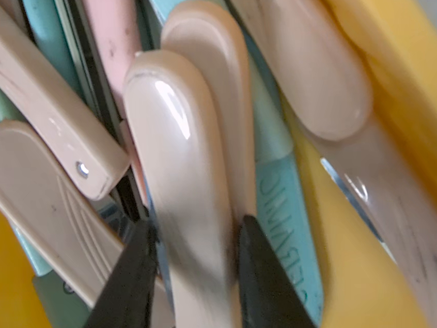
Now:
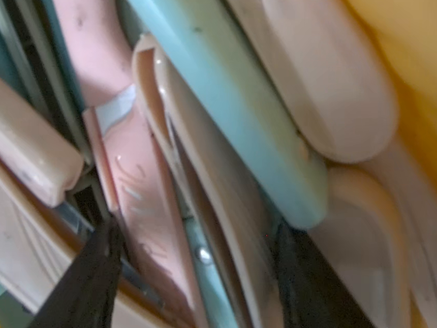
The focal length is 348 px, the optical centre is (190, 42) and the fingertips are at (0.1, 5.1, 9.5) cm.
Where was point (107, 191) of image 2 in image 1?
[139, 185]
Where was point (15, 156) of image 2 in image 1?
[72, 147]
